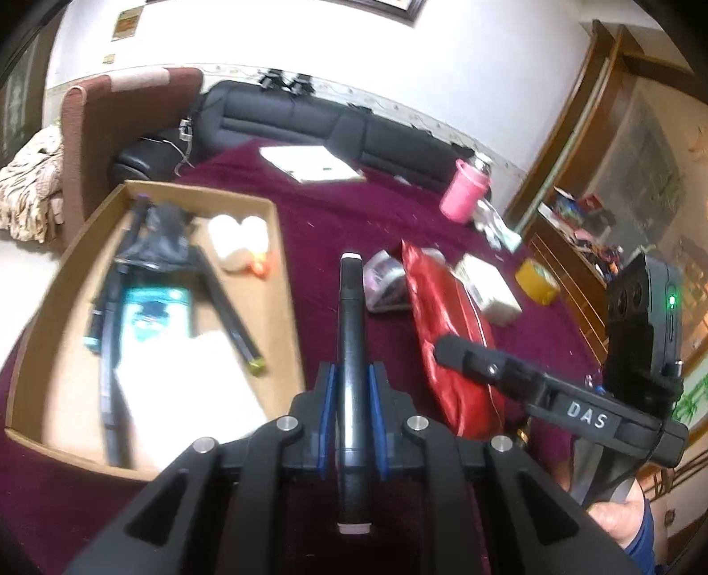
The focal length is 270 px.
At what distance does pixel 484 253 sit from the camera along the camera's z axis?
1.846ft

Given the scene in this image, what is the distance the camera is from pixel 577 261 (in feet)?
3.164

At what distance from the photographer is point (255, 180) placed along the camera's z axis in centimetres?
42.2

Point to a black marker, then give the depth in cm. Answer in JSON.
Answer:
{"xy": [351, 310], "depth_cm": 13.8}

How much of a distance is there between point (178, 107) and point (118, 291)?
162.1 centimetres

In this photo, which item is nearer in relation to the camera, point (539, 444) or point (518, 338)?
point (539, 444)

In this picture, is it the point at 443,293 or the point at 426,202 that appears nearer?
the point at 443,293

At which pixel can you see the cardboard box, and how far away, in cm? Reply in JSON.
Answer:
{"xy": [282, 284], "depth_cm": 22.4}

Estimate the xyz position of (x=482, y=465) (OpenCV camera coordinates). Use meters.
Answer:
(0.037, 0.050, 0.059)

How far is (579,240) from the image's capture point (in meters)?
1.073

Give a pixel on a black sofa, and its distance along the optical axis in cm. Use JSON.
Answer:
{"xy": [331, 119], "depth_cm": 127.3}

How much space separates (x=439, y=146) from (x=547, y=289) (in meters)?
1.302

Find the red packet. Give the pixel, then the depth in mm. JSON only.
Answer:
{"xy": [436, 295], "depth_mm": 172}

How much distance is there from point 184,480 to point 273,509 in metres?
0.028

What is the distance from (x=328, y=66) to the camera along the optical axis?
1245 mm

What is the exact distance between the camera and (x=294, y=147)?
23.36 inches

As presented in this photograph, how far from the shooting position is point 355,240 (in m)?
0.394

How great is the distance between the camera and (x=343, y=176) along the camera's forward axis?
56.7 centimetres

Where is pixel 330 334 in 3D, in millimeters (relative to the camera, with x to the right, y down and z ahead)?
(-22, 43, 250)

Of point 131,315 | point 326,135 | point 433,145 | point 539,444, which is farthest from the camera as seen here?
point 433,145

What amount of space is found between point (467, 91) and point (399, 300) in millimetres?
1788
